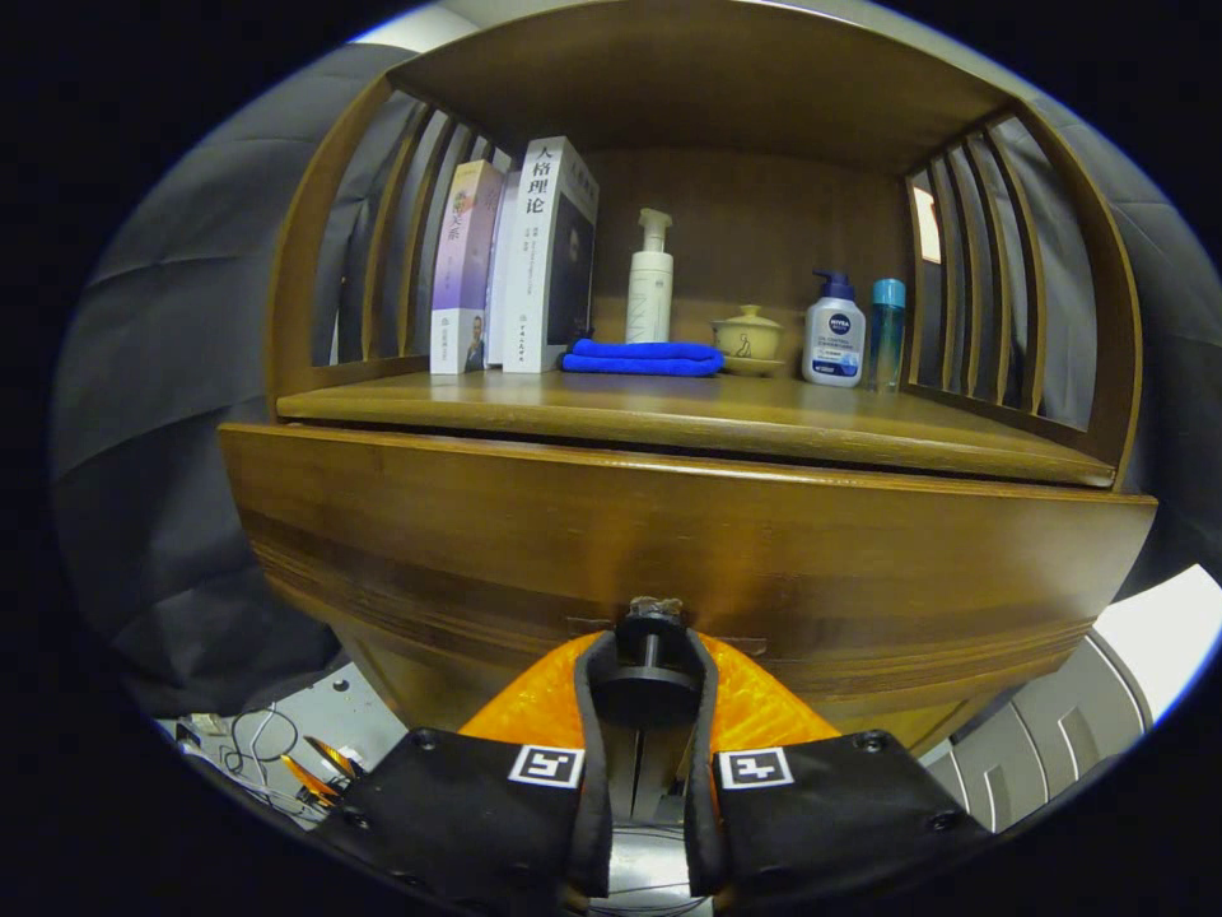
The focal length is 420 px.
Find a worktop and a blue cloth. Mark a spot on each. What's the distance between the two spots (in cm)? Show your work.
Worktop: pixel (700, 420), depth ≈ 15.9 cm
Blue cloth: pixel (643, 353), depth ≈ 33.0 cm
Difference across the image ≈ 9.6 cm
Depth difference = 33.0 - 15.9 = 17.1 cm
Total distance = √(difference across the image² + depth difference²) = √(9.6² + 17.1²) = 19.6 cm
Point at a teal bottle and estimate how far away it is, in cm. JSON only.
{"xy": [887, 331], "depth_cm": 35.7}
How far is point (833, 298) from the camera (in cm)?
35.6
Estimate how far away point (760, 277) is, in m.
0.43
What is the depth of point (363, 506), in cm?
15.3
